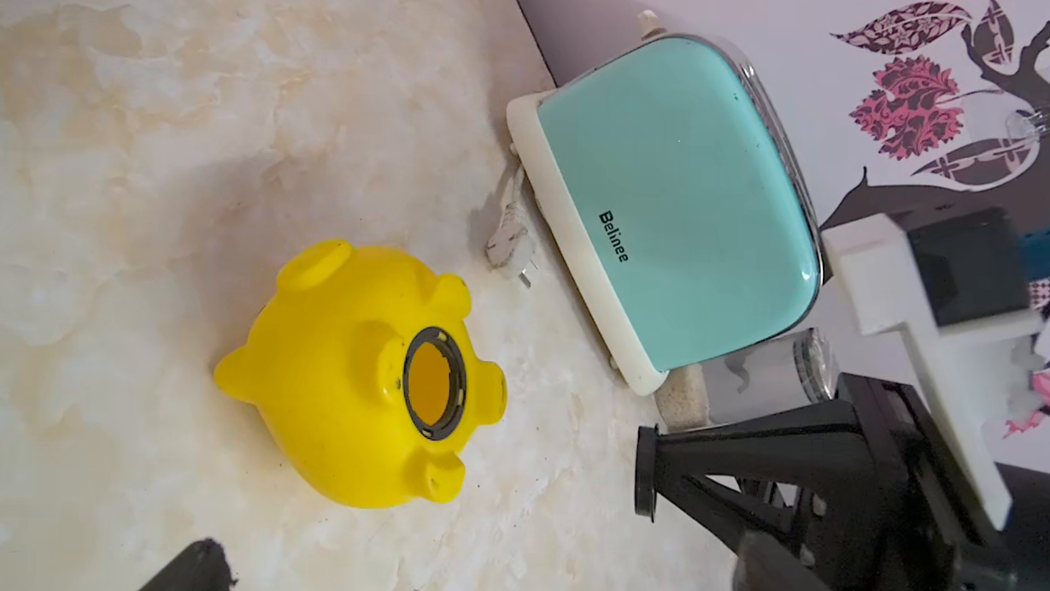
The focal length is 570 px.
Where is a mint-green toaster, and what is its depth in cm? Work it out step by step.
Position in the image: (671, 198)
Opposite edges: (611, 60), (742, 349)
Apparent size = √((742 - 611)² + (349 - 60)²) = 317 px
True size ≈ 25.2 cm
Distance from the camera = focal length × true size / apparent size = 570 × 25.2 / 317 = 45.3 cm
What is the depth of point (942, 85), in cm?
52.7
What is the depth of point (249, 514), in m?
0.273
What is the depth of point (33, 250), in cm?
24.3
